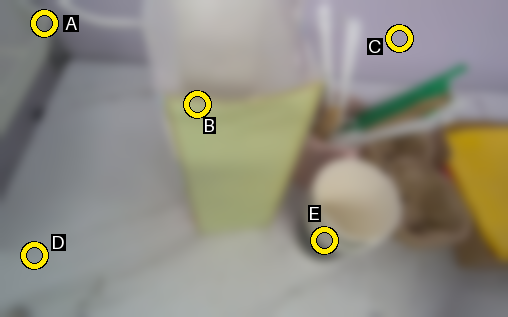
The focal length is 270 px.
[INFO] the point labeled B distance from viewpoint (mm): 178
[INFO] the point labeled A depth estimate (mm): 311
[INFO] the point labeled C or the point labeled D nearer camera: point labeled D
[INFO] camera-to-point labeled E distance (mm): 299
